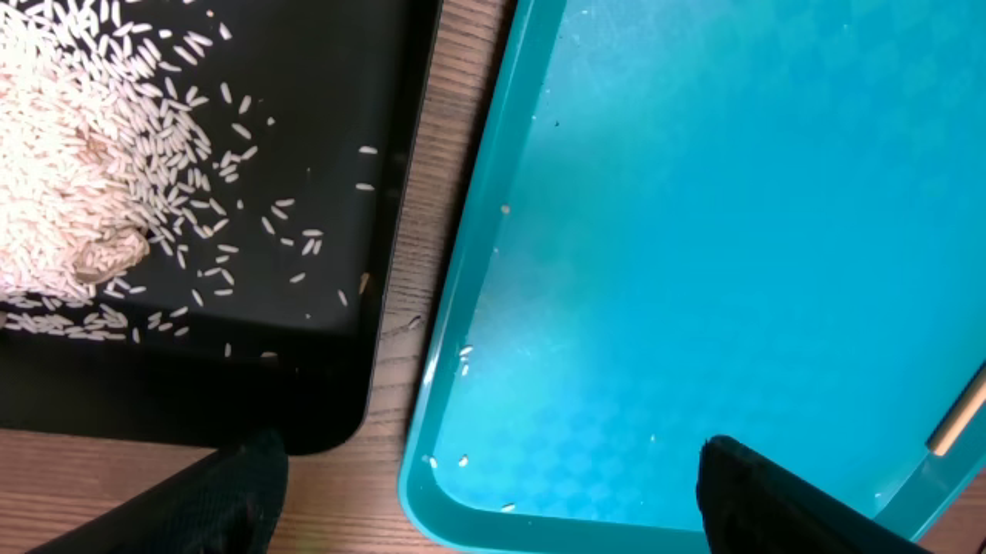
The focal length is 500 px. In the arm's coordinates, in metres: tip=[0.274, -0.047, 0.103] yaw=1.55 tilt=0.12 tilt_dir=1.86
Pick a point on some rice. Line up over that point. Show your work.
Rice: pixel (62, 171)
Where the gripper would land: (462, 259)
Error right in the picture ≈ -0.132 m
Error up in the picture ≈ 0.034 m
Picture right, in the arm's axes = (cos(yaw), sin(yaw)) = (cos(1.55), sin(1.55)) = (0.021, 1.000)
Picture up, in the arm's axes = (-sin(yaw), cos(yaw)) = (-1.000, 0.021)
Move = error right × picture right + error up × picture up = -0.132 × (0.021, 1.000) + 0.034 × (-1.000, 0.021) = (-0.037, -0.131) m
New position = tip + move = (0.274, -0.047) + (-0.037, -0.131) = (0.237, -0.178) m
Distance to move = √((-0.037)² + (-0.131)²) = 0.136 m
Lined up before the move (within 0.02 m)? 0.136 ≥ 0.02, so no
